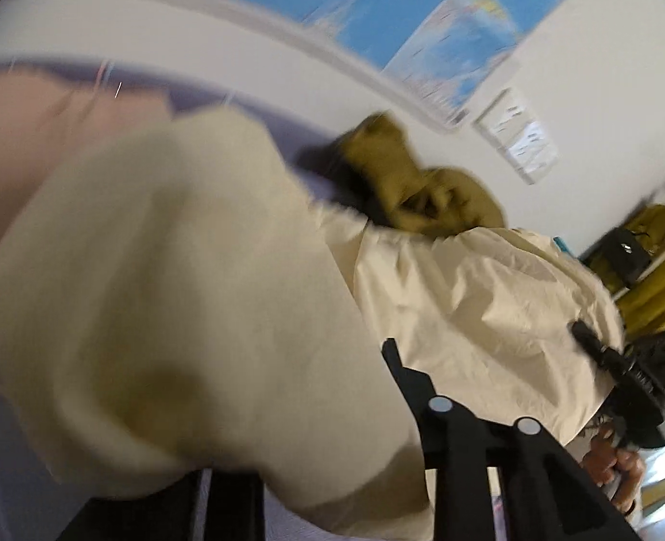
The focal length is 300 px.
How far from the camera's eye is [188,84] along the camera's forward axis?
27.4cm

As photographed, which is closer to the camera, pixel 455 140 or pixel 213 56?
pixel 213 56

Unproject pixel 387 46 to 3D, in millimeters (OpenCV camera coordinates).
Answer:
(65, -281, 292)

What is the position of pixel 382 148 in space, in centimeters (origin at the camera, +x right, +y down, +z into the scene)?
(5.7, -14.1, 32.1)

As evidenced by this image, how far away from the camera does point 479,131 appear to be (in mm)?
414

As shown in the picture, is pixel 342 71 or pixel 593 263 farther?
pixel 593 263

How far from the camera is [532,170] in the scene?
49.4 cm

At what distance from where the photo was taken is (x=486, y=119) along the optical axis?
395 millimetres

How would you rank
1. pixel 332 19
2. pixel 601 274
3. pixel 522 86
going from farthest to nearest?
1. pixel 601 274
2. pixel 522 86
3. pixel 332 19

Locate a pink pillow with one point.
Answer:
(29, 146)

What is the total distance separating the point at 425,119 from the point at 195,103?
32.0cm

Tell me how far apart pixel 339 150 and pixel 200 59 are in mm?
228

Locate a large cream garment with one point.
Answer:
[178,310]

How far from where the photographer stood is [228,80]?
0.29 meters

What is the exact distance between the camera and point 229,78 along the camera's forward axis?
295 mm

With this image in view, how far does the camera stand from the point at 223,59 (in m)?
0.27

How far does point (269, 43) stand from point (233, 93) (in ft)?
0.25

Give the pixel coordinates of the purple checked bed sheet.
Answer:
(5,431)

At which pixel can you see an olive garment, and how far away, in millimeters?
(429,199), 377 millimeters

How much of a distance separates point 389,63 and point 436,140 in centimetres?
15.5

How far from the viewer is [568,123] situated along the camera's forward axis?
39.8 centimetres
